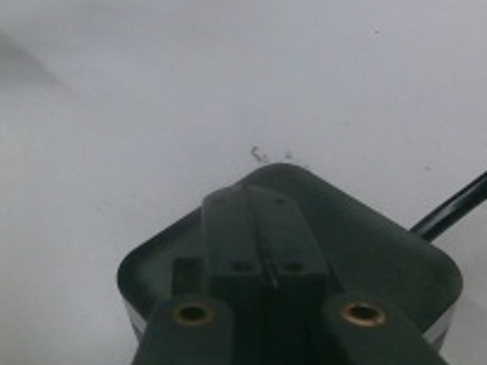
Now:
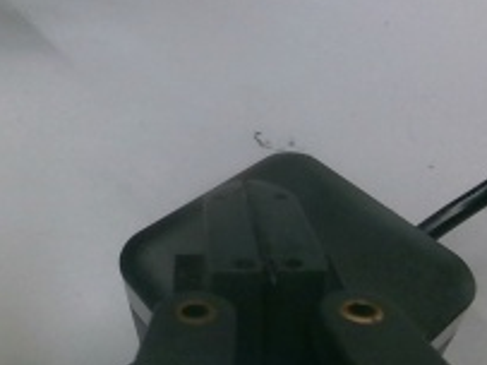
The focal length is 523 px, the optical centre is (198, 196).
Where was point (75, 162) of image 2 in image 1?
[79, 188]
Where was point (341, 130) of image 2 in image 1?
[337, 139]
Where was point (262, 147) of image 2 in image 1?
[259, 162]
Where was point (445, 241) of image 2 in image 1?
[439, 242]
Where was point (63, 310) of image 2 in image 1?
[72, 332]
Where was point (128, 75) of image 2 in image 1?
[127, 101]
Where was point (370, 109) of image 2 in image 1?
[365, 116]
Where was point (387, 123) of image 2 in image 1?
[382, 129]
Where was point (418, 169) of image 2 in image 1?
[415, 171]
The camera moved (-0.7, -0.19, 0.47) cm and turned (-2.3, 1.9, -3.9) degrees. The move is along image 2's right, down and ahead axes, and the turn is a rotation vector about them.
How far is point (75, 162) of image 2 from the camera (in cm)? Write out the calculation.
Same point in image 1: (79, 188)
Lens distortion: small
With the camera's turn undone = (79, 188) rotated by (2.3, -1.9, 3.9) degrees = (62, 158)
Shift in x = 62 - 75 = -13 px
Pixels from centre = 62 - 198 = -136 px
Depth = (focal length · move right - pixels from centre · move ahead) / shift = (523 · (-0.7) - (-136) · 0.47) / (-13) = (-366.1 - (-63.92)) / (-13) = -302.18 / (-13) = 23.2 cm
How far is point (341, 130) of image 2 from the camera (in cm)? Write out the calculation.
Same point in image 1: (337, 139)
Lens distortion: small
With the camera's turn undone = (337, 139) rotated by (2.3, -1.9, 3.9) degrees = (323, 127)
Shift in x = 323 - 341 = -18 px
Pixels from centre = 323 - 198 = 125 px
Depth = (focal length · move right - pixels from centre · move ahead) / shift = (523 · (-0.7) - 125 · 0.47) / (-18) = (-366.1 - 58.75) / (-18) = -424.85 / (-18) = 23.6 cm
